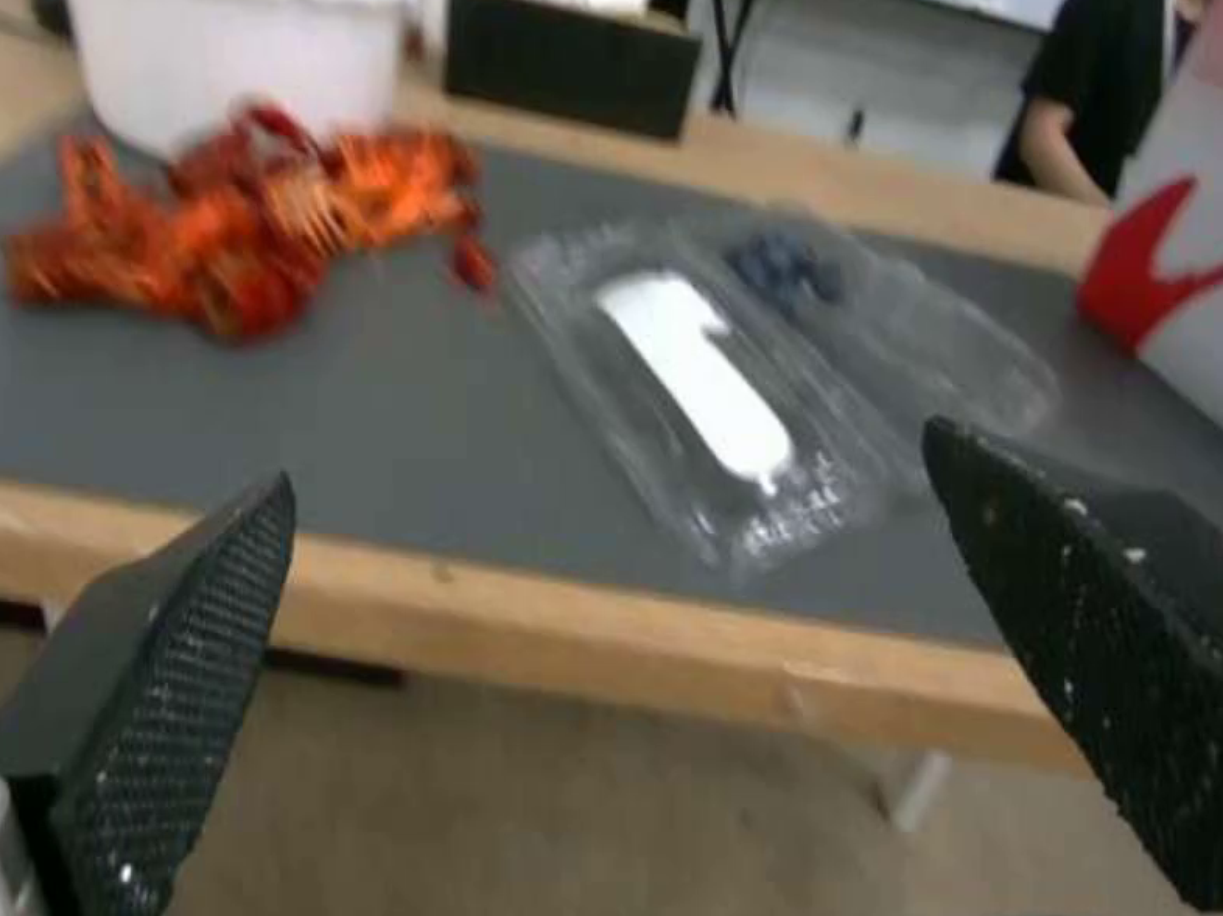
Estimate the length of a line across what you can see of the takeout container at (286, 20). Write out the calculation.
Real size ≈ 19.2 cm
Endpoints: (72, 20), (405, 20)
Apparent size = 405 - 72 = 333 px
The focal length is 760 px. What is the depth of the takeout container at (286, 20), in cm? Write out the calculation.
Depth = focal length * real size / apparent size = 760 * 19.2 / 333 = 43.8 cm
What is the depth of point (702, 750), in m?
1.225
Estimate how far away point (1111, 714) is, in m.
0.081
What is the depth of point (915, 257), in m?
0.603
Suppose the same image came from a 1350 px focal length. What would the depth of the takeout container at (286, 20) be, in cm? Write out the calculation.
Depth = focal length * real size / apparent size = 1350 * 19.2 / 333 = 77.8 cm
